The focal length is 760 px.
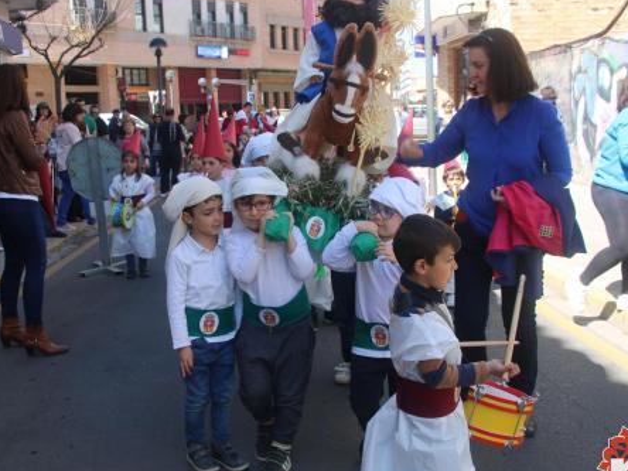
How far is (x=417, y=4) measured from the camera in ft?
11.8

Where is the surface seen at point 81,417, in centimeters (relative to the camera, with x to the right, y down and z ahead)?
(-132, 104, 424)

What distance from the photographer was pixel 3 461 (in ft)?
12.1

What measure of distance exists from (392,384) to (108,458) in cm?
146

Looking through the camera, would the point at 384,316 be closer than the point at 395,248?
No

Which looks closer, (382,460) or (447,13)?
(382,460)

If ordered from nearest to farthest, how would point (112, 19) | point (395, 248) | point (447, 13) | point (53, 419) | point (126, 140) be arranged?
point (395, 248) → point (53, 419) → point (126, 140) → point (447, 13) → point (112, 19)

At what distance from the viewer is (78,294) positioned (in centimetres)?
744

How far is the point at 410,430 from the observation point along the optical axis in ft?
8.65

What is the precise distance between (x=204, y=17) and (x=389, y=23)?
49.1 meters

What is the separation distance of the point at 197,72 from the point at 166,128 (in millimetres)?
35881

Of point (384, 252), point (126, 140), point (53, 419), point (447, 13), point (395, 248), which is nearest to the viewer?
point (395, 248)

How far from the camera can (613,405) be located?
4308mm

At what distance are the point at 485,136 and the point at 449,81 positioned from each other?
21783 mm

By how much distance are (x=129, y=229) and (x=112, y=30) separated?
3634 cm

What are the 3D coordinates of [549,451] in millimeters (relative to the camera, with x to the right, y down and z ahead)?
(1148, 1056, 3731)

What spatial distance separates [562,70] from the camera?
15865 mm

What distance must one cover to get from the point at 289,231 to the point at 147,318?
3.50 meters

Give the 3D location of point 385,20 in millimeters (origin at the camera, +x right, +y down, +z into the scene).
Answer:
(342, -1032, 3675)

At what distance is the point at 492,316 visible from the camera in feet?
20.6

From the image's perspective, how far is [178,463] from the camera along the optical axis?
368cm

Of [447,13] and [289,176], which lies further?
[447,13]

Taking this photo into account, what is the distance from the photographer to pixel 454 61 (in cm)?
2477
